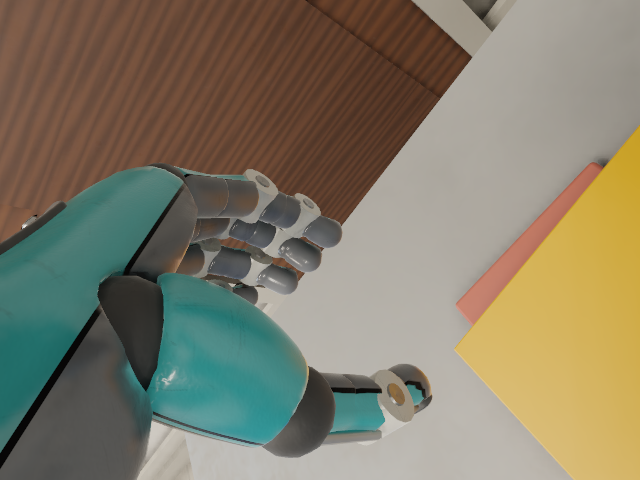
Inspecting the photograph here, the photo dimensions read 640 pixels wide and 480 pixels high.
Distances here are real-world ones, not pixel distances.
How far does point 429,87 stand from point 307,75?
0.374 metres

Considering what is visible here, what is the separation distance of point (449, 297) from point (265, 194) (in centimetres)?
25.4

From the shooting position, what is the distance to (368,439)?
0.080 meters

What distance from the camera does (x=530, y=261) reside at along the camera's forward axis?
0.771 feet

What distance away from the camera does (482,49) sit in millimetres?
349

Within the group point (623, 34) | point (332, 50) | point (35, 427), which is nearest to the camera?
point (35, 427)

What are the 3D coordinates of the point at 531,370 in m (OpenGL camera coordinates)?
(0.111, -0.068, -0.225)

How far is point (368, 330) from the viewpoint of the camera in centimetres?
38.3

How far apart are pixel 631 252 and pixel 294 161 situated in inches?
38.81

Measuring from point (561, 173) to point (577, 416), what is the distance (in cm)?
15.7

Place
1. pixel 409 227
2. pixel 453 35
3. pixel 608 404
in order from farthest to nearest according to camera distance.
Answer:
pixel 453 35, pixel 409 227, pixel 608 404

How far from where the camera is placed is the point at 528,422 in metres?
0.221

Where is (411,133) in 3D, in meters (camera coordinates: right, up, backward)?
(0.266, 0.309, -1.247)

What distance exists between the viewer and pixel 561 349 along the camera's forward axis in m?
0.216

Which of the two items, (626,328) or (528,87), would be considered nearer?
(626,328)

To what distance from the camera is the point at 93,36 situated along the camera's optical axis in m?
0.763

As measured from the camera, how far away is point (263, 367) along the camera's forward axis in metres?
0.060

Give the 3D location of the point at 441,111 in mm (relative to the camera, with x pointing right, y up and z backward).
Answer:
(104, 110, -367)

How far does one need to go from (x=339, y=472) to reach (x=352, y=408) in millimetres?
348

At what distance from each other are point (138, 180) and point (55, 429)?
0.045m

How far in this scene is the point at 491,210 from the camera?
12.51 inches

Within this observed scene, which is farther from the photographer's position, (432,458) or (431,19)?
(431,19)

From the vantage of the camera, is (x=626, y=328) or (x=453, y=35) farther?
(x=453, y=35)
